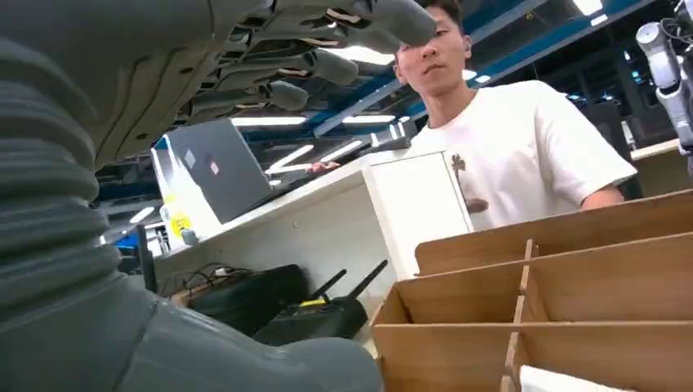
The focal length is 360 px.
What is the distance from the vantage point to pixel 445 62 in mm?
754

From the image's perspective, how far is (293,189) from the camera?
23.28 inches

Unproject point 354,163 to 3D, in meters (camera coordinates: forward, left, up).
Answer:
(0.489, -0.013, 0.048)

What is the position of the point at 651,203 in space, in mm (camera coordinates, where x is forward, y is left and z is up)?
(197, -172, -3)

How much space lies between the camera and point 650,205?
19.7 centimetres

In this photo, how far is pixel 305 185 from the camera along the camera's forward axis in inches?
22.32

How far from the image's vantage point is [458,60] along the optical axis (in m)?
0.77

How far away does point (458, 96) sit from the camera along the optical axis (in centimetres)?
81.5

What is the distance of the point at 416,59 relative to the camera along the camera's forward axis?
0.76 meters

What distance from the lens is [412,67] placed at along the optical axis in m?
0.77

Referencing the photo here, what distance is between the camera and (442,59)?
0.75m
